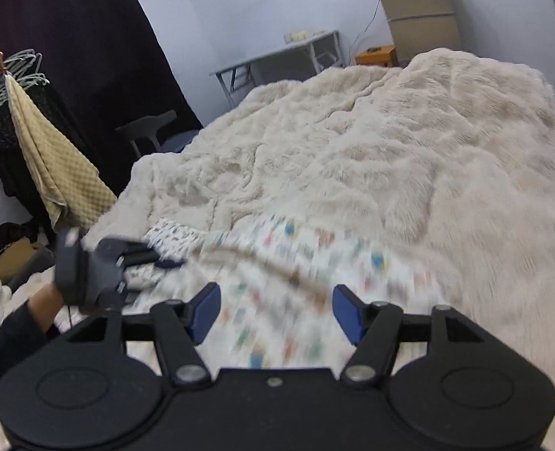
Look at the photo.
1. distance camera pixel (321, 345)
21.0 cm
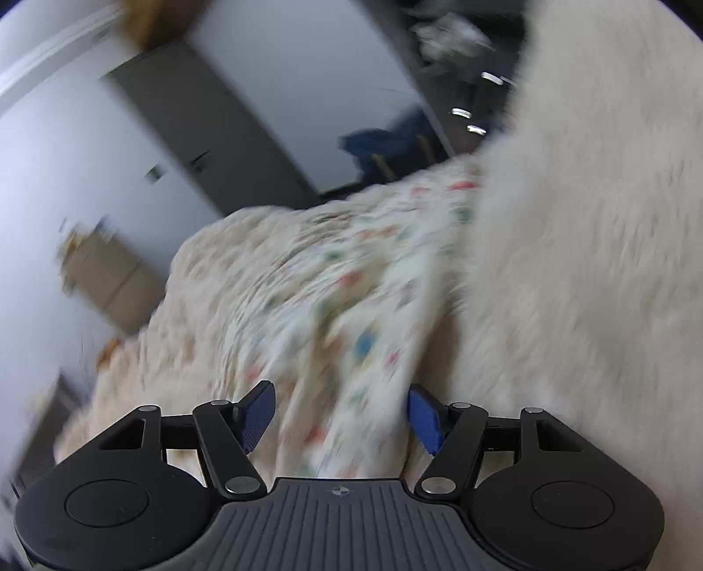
2. distance camera pixel (166, 260)
188.1 cm
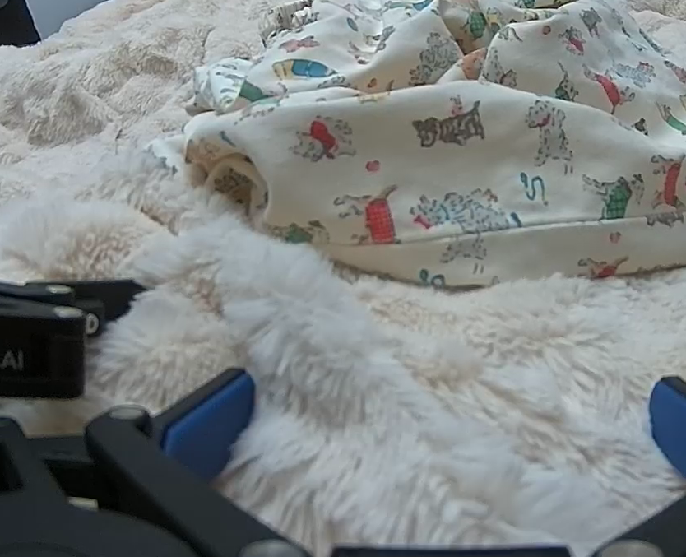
3. distance camera pixel (71, 479)
8.7 cm
